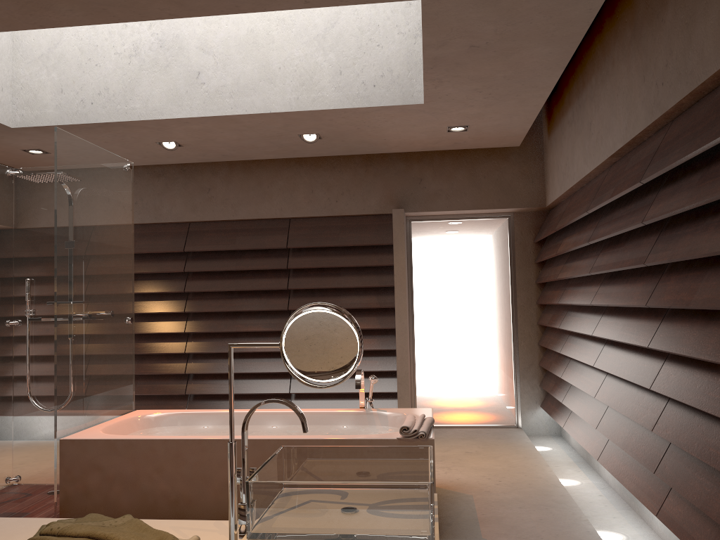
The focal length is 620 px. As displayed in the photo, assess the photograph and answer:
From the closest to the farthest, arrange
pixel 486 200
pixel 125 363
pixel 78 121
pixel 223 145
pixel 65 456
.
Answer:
pixel 65 456, pixel 125 363, pixel 78 121, pixel 223 145, pixel 486 200

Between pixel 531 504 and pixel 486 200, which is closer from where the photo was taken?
pixel 531 504

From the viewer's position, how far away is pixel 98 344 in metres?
3.79

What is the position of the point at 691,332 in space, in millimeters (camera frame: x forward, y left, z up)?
(2472, -1314, -250)

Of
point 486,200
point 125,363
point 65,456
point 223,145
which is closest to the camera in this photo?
point 65,456

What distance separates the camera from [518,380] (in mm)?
5760

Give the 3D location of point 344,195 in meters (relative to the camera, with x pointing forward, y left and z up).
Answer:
(5.77, 0.15, 0.69)

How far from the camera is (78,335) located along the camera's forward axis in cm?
358

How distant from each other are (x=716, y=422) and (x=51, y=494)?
3834 mm

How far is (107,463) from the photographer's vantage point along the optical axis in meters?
3.31

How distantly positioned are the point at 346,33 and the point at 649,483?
10.7 ft

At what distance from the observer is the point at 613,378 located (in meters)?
3.65

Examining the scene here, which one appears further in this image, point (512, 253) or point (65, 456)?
point (512, 253)

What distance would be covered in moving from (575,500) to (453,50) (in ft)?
9.15

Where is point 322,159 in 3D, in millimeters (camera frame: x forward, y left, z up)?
(5805, 350, 1031)

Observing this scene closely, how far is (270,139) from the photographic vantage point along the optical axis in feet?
16.2

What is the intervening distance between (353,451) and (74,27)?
13.4 ft

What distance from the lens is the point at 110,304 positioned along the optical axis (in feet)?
13.0

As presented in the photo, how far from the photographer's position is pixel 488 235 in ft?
19.3

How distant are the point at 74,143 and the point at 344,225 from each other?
8.74ft

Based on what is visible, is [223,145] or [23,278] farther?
[223,145]

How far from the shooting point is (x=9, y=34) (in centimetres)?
446

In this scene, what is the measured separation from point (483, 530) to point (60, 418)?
2.34 m
